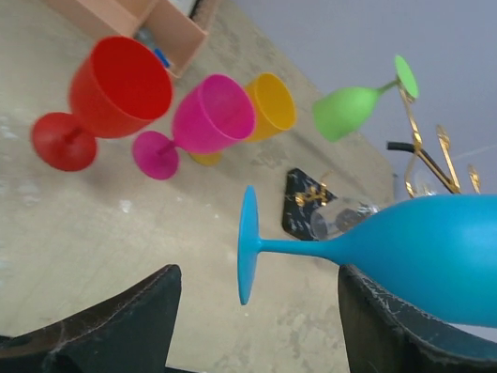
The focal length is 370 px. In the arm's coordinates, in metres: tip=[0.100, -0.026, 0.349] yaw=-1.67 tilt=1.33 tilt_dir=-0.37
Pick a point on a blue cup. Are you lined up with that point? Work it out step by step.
Blue cup: at (472, 259)
Going straight down, the gripper lands at: (20, 321)
Gap right in the picture ≈ 0.096 m
Gap up in the picture ≈ 0.014 m
Picture right, in the arm's axes = (cos(yaw), sin(yaw)) = (cos(-1.67), sin(-1.67)) = (-0.099, -0.995)
Picture up, in the arm's axes = (-sin(yaw), cos(yaw)) = (0.995, -0.099)
Move = gap right × picture right + gap up × picture up = 0.096 × (-0.099, -0.995) + 0.014 × (0.995, -0.099) = (0.004, -0.097) m
Goal = tip + move = (0.100, -0.026) + (0.004, -0.097) = (0.104, -0.123) m
Length of the move = √(0.004² + (-0.097)²) = 0.097 m
Lined up (within 0.02 m)? 0.097 ≥ 0.02, so no
